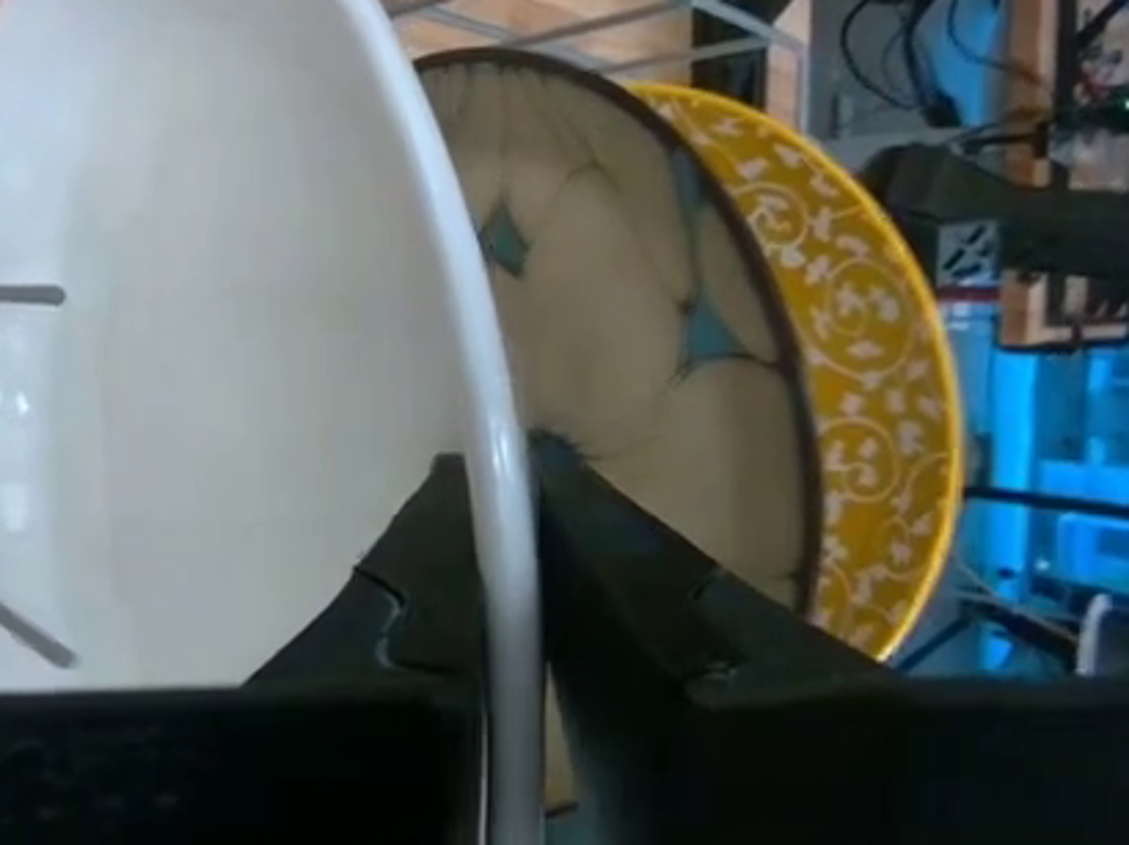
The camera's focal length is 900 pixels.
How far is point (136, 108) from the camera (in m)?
0.180
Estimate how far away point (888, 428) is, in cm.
24.2
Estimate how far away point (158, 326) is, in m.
0.187
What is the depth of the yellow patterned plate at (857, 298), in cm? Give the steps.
True span ≈ 14.1 cm
Edges: (754, 111), (924, 603)
Apparent span = √((924 - 754)² + (603 - 111)²) = 521 px
Distance from the camera = focal length · true span / apparent span = 900 · 14.1 / 521 = 24.4 cm
